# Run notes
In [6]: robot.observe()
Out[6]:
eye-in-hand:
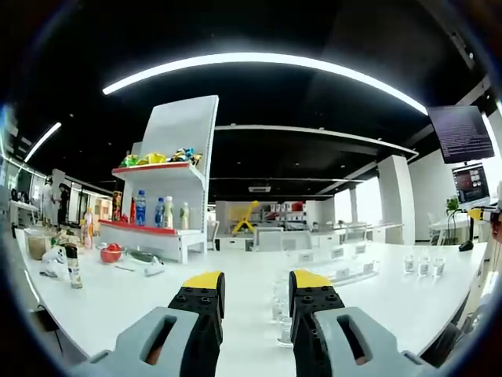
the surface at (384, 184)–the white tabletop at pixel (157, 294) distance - 524.2 centimeters
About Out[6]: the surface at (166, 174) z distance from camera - 92.7 centimeters
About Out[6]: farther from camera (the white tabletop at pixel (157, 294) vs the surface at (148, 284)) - the surface at (148, 284)
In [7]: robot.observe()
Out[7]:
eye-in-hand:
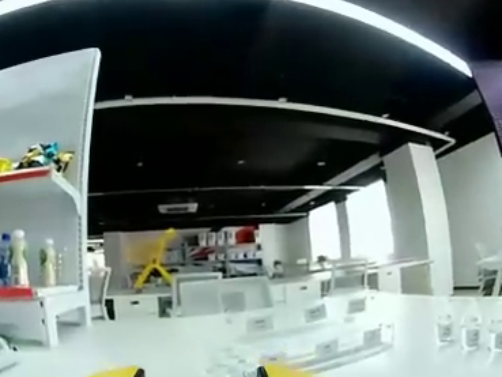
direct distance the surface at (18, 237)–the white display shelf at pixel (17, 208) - 33.3 centimeters
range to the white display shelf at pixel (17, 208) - 85.6 centimeters
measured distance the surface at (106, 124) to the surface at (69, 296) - 293.8 centimeters
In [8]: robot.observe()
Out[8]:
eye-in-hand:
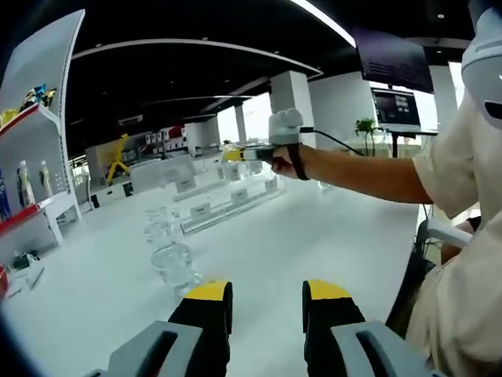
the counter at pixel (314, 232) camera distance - 31.5 centimeters
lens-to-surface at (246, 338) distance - 14.0 centimeters
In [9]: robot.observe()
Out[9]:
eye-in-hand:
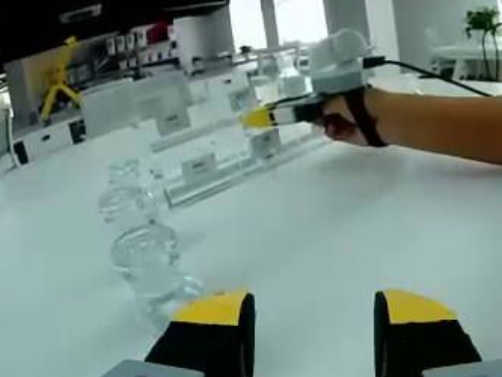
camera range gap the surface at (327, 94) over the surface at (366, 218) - 8.4 centimeters
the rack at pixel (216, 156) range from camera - 43.7 centimeters
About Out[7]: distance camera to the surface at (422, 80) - 305.7 centimeters
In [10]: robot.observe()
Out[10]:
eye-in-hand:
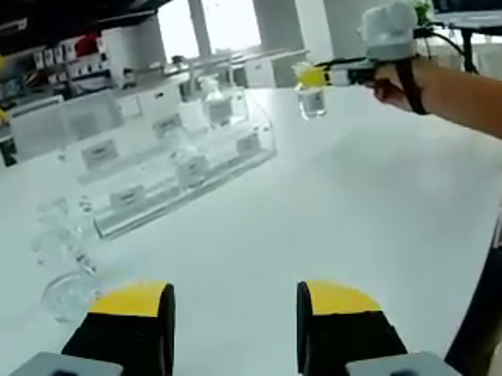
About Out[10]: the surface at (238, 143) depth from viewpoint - 54.0 centimeters
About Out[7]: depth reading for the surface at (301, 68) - 292.6 centimeters
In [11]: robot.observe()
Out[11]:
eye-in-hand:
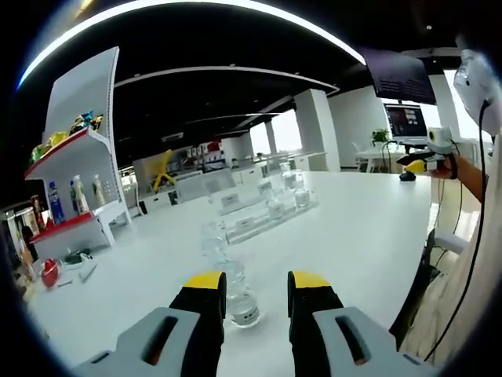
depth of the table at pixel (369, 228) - 31.8 centimeters
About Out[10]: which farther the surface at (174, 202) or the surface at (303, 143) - the surface at (303, 143)
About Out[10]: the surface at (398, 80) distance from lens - 38.1 centimeters
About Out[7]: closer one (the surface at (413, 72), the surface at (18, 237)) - the surface at (18, 237)
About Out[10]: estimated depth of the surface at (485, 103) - 31.5 centimeters
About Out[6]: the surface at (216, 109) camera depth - 132.4 centimeters
